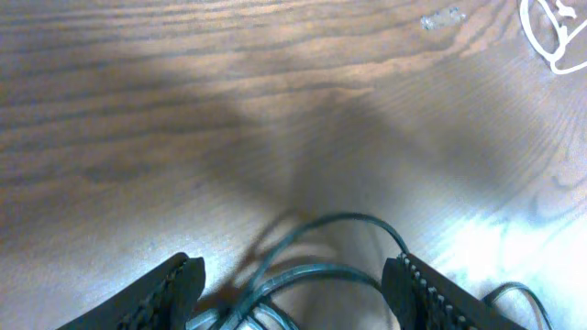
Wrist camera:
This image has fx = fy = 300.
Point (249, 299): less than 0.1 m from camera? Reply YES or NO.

NO

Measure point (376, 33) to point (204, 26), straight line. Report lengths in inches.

Straight line: 6.0 in.

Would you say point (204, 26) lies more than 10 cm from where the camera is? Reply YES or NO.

YES

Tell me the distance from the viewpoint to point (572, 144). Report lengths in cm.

About 42.8 cm from the camera.

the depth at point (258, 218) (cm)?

Around 18.7 cm.

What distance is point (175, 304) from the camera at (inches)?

It's roughly 3.3 in from the lens.

